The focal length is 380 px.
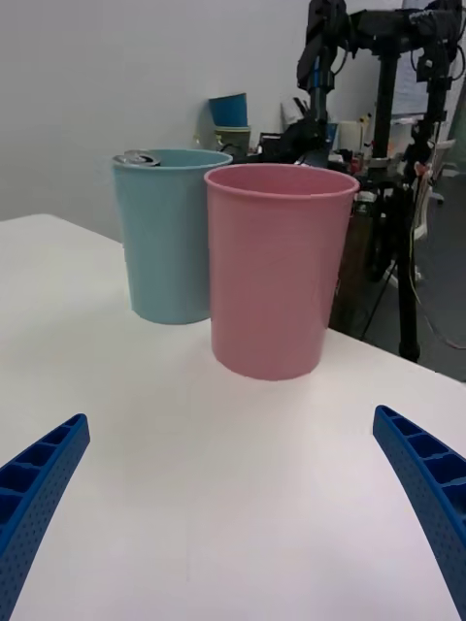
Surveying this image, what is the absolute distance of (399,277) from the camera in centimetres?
90.8

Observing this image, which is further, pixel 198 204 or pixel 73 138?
pixel 73 138

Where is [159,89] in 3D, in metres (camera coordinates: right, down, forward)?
(-0.311, -1.008, 1.700)

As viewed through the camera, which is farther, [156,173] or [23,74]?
[23,74]

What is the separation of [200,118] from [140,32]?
18.80 inches

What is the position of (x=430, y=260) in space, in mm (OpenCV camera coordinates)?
(1604, -422, 3013)

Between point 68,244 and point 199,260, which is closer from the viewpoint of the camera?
point 199,260

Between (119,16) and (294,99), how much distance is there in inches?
53.17

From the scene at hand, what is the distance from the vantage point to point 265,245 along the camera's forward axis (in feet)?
1.215

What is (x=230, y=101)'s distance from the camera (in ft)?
6.135

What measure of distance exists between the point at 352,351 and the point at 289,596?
316 millimetres

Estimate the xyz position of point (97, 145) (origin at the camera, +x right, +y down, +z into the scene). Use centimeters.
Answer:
(-54.4, -69.9, 156.9)

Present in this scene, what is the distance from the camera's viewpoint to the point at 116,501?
0.320 m

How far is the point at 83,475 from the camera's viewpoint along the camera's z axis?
341 millimetres

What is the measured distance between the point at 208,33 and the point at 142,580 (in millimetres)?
2156

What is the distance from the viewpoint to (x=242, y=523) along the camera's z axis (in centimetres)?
30.7

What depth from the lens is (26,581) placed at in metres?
0.268

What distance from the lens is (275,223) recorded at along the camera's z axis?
0.355m

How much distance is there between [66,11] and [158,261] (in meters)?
1.358

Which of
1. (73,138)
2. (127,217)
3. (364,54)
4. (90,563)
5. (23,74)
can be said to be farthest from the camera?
(364,54)

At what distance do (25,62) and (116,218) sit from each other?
2.167 ft

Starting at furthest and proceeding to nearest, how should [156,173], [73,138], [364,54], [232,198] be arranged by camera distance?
[364,54] > [73,138] > [156,173] > [232,198]

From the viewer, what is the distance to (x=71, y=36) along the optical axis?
4.438 ft
